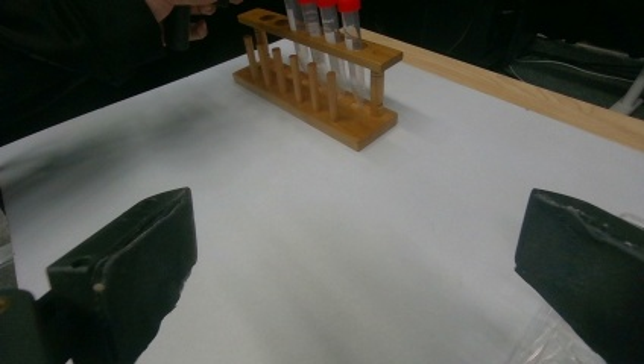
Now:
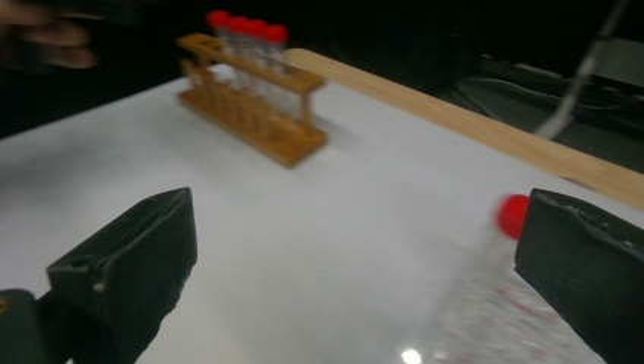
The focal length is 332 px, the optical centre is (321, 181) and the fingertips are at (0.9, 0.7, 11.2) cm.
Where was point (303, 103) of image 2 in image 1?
[373, 80]
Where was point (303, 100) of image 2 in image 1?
[374, 77]
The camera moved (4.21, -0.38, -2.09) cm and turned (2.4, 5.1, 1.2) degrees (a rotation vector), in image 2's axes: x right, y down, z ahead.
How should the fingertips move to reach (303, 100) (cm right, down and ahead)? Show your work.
Match in image 1: (374, 77)
Lens distortion: small
With the camera's turn undone = (374, 77) rotated by (-2.4, -5.1, -1.2) degrees = (342, 92)
Shift in x = 342 − 303 = 39 px
Pixels from centre = 342 − 321 = 21 px
Depth = (focal length × move right − pixels from centre × move ahead) ÷ shift = (332 × 4.21 − 21 × (-2.09)) ÷ 39 = (1397.72 − (-43.89)) ÷ 39 = 1441.61 ÷ 39 = 37.0 cm
Right of the camera = (x − centre x) × depth ÷ focal length = (303 − 321) × 37.0 ÷ 332 = -2.0 cm
Down from the camera = (y − centre y) × depth ÷ focal length = (100 − 181) × 37.0 ÷ 332 = -9.0 cm
Offset = (right, down, depth) − fingertips = (-2.0, -9.0, 37.0) − (0.9, 0.7, 11.2) = (-2.9, -9.7, 25.8) cm
Between the fingers? no
